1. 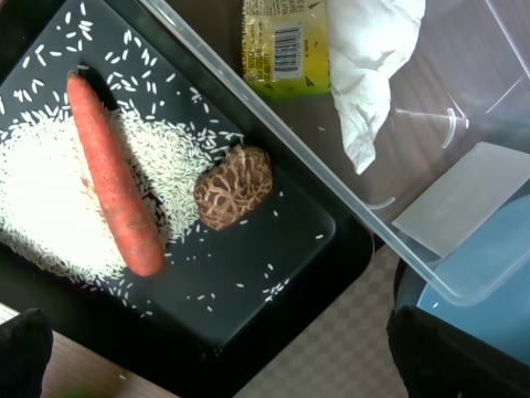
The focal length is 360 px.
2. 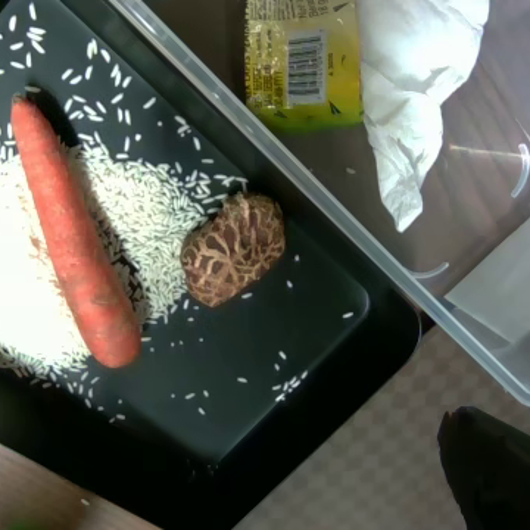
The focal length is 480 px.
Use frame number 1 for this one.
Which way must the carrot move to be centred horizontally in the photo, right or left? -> Right.
